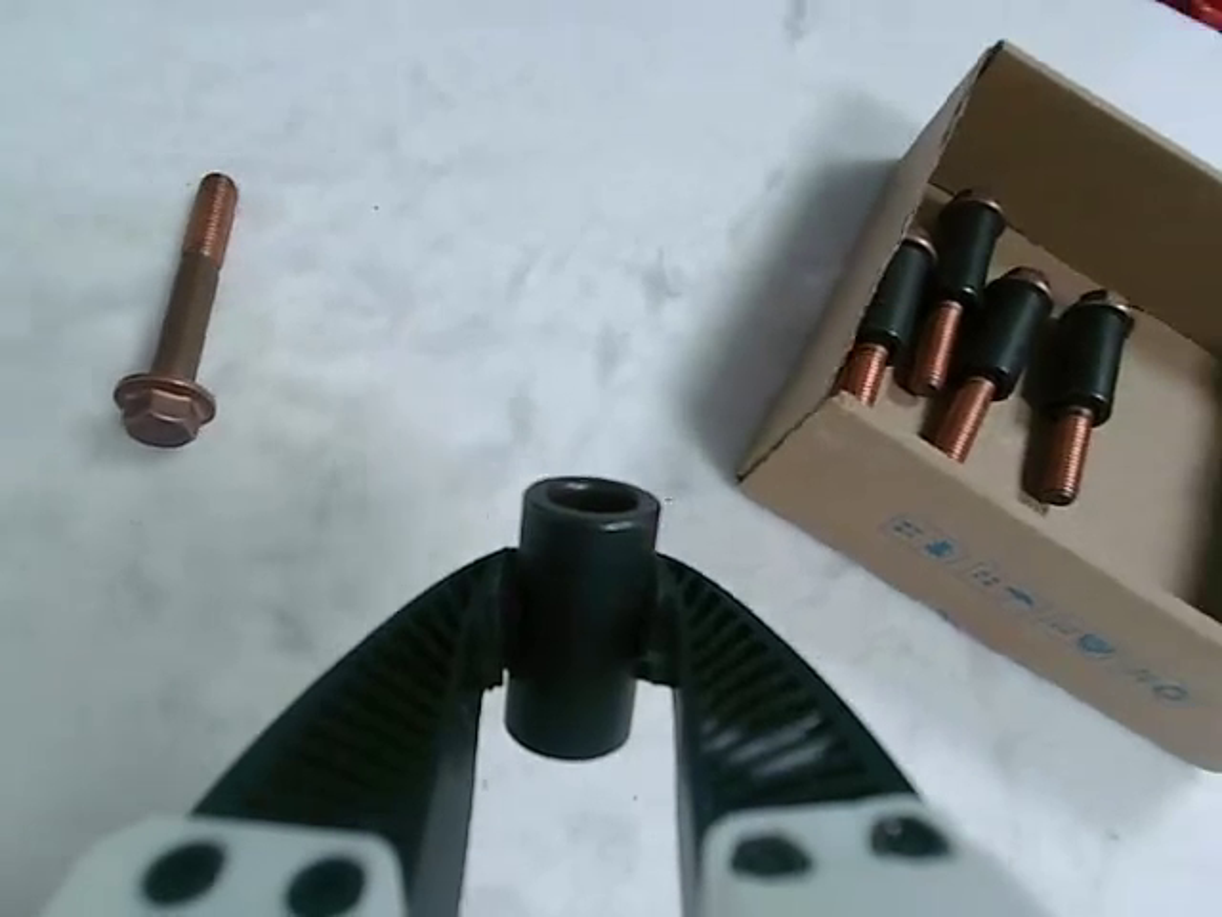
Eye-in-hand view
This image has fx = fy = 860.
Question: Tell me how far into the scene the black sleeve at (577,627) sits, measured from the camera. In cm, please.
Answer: ~12.4 centimetres

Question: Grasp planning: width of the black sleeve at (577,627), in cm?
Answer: ~2.1 centimetres

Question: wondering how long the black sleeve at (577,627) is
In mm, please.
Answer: ~42 millimetres

